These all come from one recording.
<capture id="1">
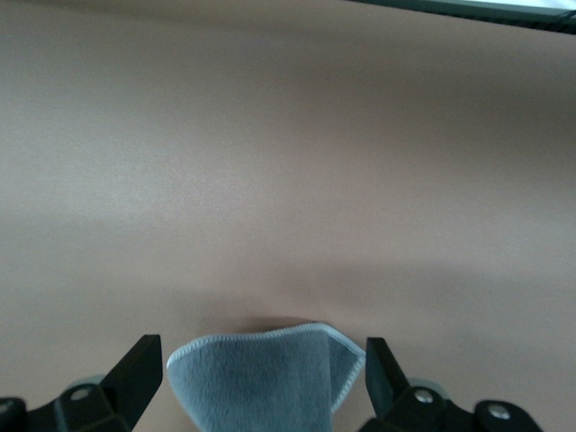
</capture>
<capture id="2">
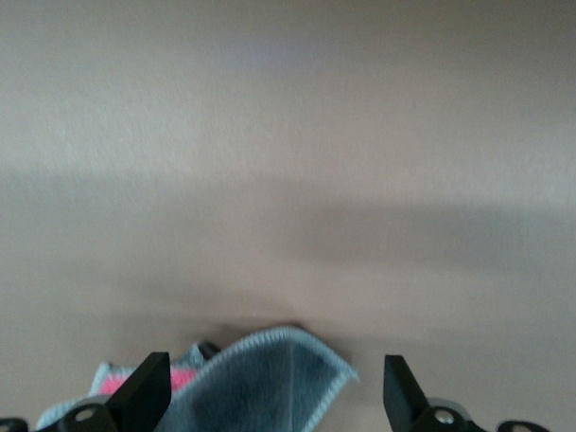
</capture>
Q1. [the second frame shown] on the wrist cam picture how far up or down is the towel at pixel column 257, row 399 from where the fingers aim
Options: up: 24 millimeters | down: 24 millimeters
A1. down: 24 millimeters

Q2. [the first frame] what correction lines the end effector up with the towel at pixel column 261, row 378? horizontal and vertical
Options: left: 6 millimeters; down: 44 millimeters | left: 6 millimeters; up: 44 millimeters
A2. left: 6 millimeters; down: 44 millimeters

